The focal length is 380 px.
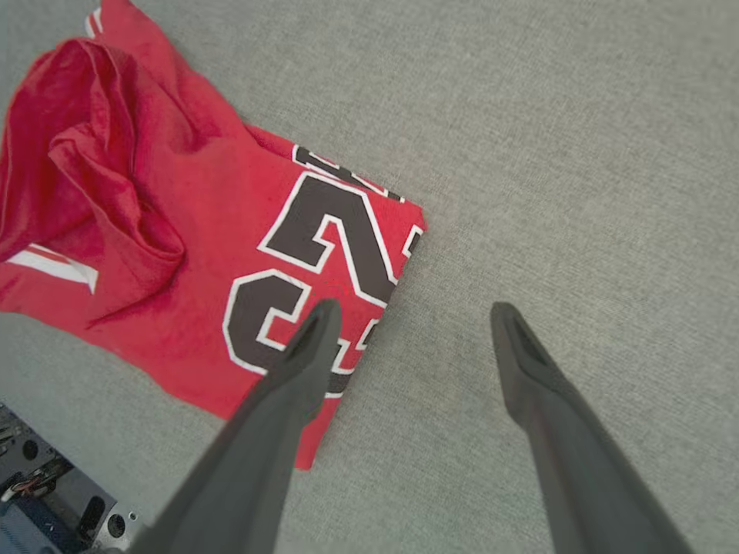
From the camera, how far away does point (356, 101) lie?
0.669 ft

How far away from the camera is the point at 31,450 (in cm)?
47.6

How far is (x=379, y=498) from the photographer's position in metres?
0.192

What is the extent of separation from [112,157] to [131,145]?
0.034 ft

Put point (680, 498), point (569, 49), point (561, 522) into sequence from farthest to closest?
point (569, 49) > point (680, 498) > point (561, 522)

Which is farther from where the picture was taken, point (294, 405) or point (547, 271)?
point (547, 271)

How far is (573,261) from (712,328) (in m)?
0.071

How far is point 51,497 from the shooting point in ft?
1.588

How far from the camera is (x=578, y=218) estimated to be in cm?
17.7

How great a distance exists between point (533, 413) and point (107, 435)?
0.262 metres

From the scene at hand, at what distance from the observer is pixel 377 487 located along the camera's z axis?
19.2cm

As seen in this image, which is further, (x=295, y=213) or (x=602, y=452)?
(x=295, y=213)

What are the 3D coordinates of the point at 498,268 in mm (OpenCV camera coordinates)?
(63, -4, 182)

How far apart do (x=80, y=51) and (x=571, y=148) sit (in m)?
0.233

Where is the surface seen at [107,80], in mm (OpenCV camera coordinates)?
(-118, -89, 175)

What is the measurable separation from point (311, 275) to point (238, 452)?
0.344 ft

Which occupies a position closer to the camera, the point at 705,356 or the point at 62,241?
the point at 705,356

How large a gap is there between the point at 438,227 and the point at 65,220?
181mm

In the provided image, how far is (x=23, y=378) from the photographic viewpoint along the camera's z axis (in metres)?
0.256

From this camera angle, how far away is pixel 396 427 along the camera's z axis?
0.623 ft

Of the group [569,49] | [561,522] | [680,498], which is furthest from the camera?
[569,49]

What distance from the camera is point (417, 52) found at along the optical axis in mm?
201

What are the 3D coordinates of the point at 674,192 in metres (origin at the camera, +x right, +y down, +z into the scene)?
(0.148, -0.041, 0.170)
